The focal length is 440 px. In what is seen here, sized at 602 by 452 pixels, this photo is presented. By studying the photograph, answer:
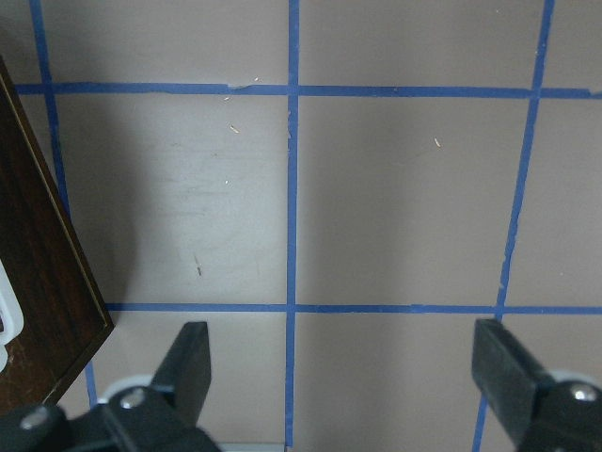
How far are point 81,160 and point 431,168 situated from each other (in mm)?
355

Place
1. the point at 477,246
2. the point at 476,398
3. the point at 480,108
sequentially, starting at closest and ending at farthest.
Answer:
the point at 480,108 < the point at 477,246 < the point at 476,398

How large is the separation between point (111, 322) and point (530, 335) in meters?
0.482

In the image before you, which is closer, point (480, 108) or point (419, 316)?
point (480, 108)

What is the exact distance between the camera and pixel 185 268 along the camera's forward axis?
1.581 feet

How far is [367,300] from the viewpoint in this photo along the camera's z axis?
0.497 m

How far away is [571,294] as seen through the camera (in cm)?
49.8

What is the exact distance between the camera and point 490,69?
42.4cm

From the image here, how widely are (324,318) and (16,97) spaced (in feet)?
1.261

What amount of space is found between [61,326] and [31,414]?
366 millimetres

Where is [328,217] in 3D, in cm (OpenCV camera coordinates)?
(2.1, -0.7, 46.7)

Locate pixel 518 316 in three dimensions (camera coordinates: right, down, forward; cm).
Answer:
(24.1, 10.6, 50.6)

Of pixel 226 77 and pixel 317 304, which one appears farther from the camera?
pixel 317 304

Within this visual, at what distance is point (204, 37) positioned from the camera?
0.411 metres

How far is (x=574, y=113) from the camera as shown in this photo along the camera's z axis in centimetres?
43.7

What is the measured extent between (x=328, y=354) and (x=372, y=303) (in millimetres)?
82

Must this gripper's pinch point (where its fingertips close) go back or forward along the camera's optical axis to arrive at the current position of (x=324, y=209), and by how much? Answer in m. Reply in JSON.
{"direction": "forward", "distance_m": 0.305}

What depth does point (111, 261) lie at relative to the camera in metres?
0.477

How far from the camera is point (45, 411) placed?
9.6 cm

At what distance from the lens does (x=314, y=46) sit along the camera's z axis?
1.363ft

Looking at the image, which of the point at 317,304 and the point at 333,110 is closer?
the point at 333,110

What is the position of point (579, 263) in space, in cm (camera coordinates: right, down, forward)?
(30.0, 4.3, 48.6)

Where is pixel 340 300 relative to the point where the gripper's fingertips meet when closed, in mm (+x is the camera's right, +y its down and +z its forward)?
(25, 48, 337)

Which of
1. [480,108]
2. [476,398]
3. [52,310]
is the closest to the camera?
[52,310]

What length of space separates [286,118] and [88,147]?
20.0 centimetres

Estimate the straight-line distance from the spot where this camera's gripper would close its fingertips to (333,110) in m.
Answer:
0.313

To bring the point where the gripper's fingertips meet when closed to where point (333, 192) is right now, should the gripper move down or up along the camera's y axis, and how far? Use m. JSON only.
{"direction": "up", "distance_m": 0.072}
